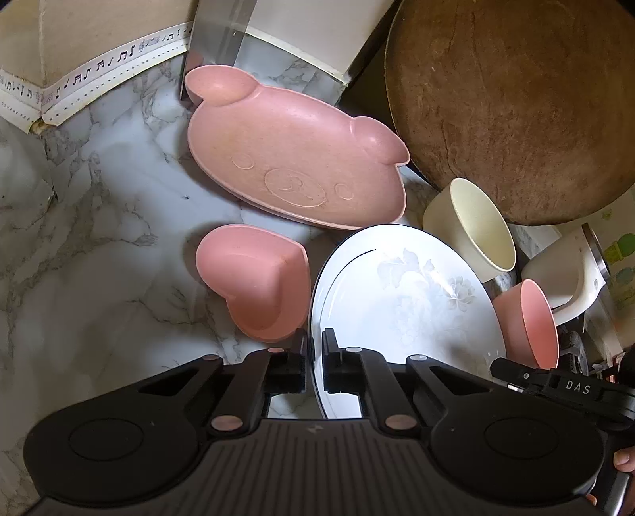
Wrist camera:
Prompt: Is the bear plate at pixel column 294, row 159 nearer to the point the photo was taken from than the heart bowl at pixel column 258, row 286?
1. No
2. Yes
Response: 1

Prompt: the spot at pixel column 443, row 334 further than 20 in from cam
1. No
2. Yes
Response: 1

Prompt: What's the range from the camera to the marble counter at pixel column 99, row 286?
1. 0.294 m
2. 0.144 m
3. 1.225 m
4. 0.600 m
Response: 2

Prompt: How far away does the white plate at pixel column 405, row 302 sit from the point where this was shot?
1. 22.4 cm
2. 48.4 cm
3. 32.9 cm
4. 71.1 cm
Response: 1

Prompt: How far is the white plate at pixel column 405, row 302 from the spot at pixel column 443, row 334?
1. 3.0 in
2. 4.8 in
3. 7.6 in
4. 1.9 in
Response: 4

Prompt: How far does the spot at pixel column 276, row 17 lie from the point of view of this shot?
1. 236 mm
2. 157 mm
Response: 1

